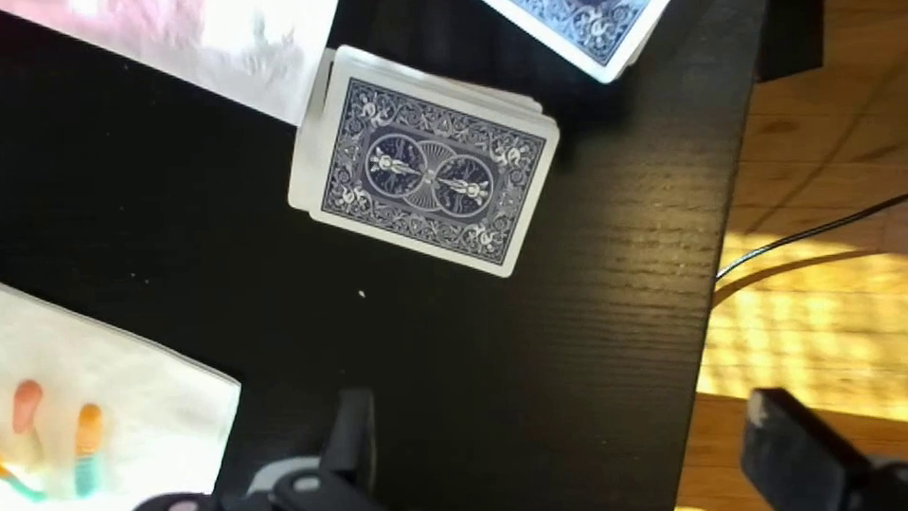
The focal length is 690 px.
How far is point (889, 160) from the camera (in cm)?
93.6
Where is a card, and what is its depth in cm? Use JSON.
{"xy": [430, 180], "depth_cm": 28.4}
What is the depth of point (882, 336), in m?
1.034
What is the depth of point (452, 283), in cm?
30.2
